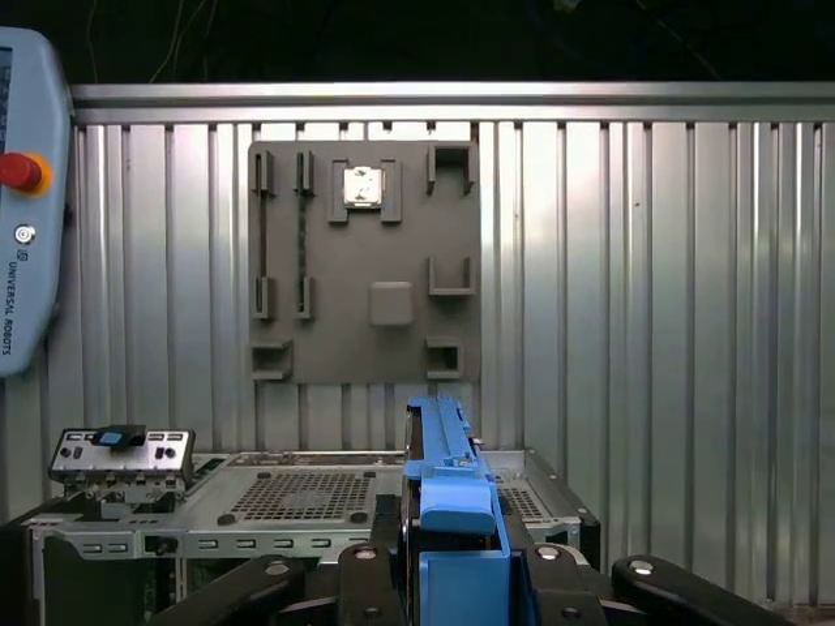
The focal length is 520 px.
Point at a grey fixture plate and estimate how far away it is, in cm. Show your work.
Location: (367, 261)
Edges: (364, 138), (364, 382)
Size in pixels = 382 - 138 = 244 px
Real size ~ 21.8 cm
Depth = focal length * real size / size in pixels = 520 * 21.8 / 244 = 46.5 cm
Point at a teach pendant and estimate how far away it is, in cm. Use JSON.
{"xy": [26, 196], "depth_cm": 43.1}
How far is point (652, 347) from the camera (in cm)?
47.6
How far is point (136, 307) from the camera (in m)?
0.47
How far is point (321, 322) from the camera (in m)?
0.46
